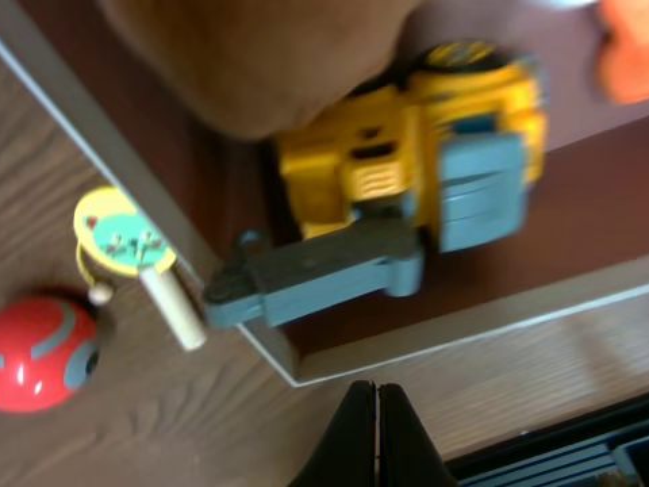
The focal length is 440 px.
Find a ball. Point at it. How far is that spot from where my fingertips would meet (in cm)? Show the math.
Where the fingertips would meet: pixel (376, 400), depth: about 9.5 cm
Ball: pixel (30, 357), depth: about 21.1 cm
Forward = object depth - fingertip depth = 21.1 - 9.5 = 11.6 cm
Right of the fingertips: about -16.9 cm
Down from the fingertips: about 2.1 cm
Distance = sqrt(forward^2 + right^2 + down^2) = sqrt(11.6^2 + (-16.9)^2 + 2.1^2) = 20.6 cm
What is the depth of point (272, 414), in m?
0.328
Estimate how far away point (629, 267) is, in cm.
14.2
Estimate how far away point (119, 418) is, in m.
0.324
